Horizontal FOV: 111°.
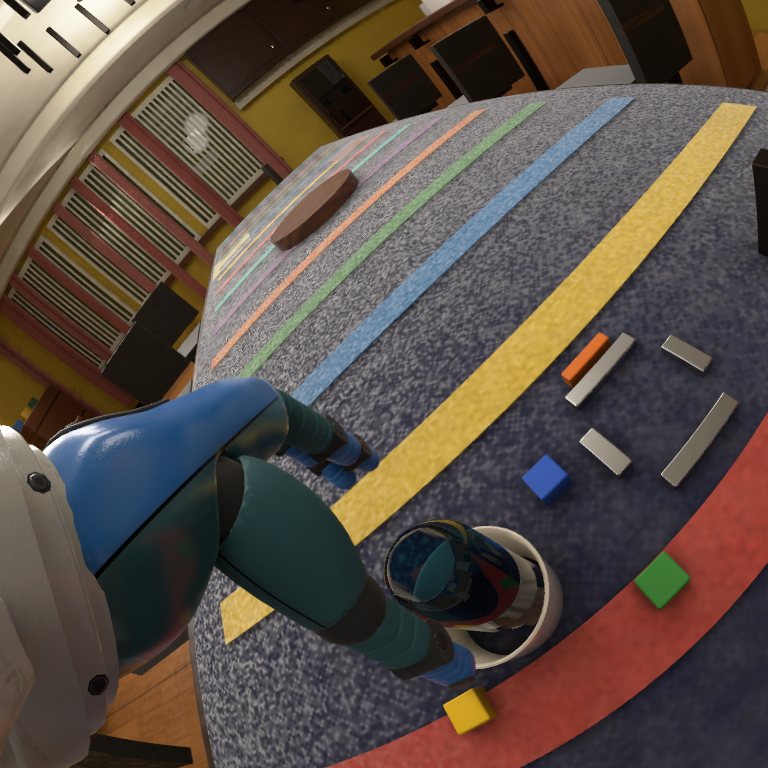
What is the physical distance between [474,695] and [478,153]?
3.190 ft

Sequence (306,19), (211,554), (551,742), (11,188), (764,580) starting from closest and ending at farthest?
1. (211,554)
2. (764,580)
3. (551,742)
4. (11,188)
5. (306,19)

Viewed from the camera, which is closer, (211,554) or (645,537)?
(211,554)

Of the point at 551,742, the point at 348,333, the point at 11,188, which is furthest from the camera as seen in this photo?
the point at 11,188

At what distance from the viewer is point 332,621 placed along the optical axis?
0.275ft

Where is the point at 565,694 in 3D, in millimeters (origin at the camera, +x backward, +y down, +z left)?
(-196, 218, -127)

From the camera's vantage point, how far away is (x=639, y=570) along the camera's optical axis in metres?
0.221

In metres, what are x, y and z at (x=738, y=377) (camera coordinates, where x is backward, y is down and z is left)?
(-0.236, -0.005, -0.296)

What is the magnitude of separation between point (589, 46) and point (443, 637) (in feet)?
10.279

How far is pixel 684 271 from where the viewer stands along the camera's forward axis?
31.9 cm

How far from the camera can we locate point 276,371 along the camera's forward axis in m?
0.785

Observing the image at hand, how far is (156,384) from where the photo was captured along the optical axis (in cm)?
244.7

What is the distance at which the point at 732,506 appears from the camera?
0.635ft

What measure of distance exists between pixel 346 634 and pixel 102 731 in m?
3.656

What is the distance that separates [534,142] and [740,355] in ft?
2.123

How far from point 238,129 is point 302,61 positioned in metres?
1.314

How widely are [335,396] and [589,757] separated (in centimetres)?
54.1

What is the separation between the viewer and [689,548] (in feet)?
0.662

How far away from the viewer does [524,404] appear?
14.71 inches

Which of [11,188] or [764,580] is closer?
[764,580]

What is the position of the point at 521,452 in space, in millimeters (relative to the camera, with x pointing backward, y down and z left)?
(-346, 63, -127)

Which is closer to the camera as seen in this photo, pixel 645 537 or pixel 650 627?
pixel 650 627

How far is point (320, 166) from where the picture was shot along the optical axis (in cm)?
221.4
